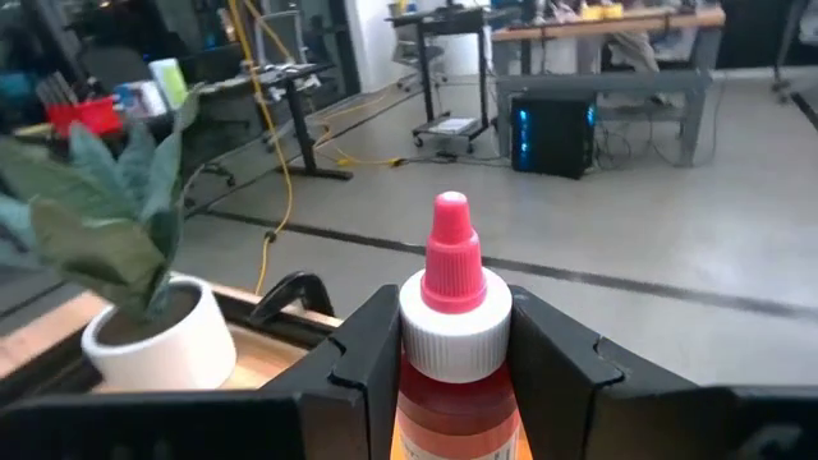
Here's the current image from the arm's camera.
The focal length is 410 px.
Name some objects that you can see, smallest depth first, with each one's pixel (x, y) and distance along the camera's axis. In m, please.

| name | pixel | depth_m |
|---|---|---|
| potted green plant | [110, 226] | 0.254 |
| wooden workbench | [261, 359] | 0.371 |
| red plastic basket | [100, 116] | 1.607 |
| black desk | [169, 119] | 1.760 |
| black desk | [288, 81] | 2.390 |
| black computer tower | [554, 136] | 2.416 |
| office chair | [113, 67] | 2.510 |
| black rolling cart | [449, 19] | 2.774 |
| black desk | [787, 42] | 3.342 |
| office chair | [405, 51] | 4.668 |

